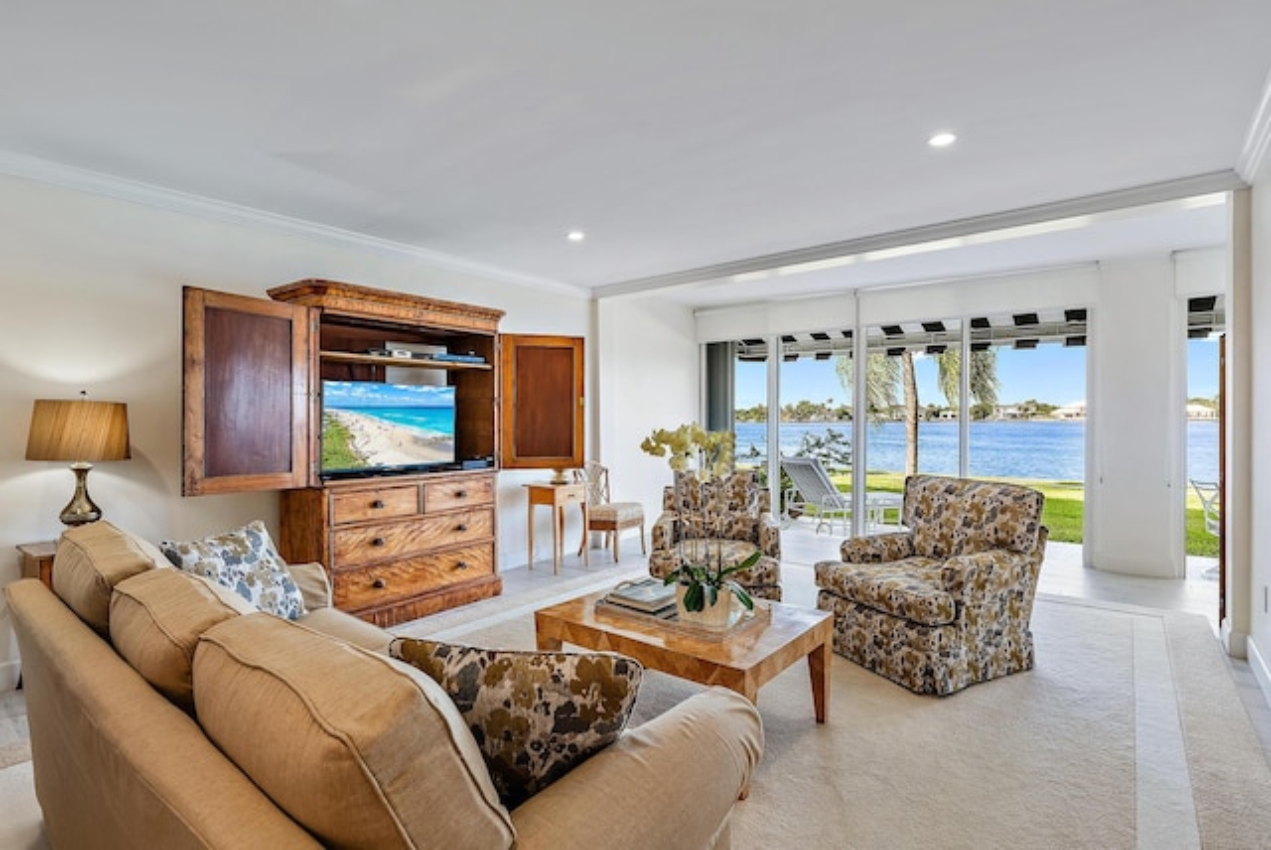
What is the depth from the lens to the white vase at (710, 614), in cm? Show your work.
Edges: (676, 606), (743, 611)
Real size parallel to the image plane: about 26.6 cm
Size in the image = sqrt((743 - 676)^2 + (611 - 606)^2) = 67 px
Focal length: about 650 px
Depth = focal length * real size / size in the image = 650 * 26.6 / 67 = 258.1 cm
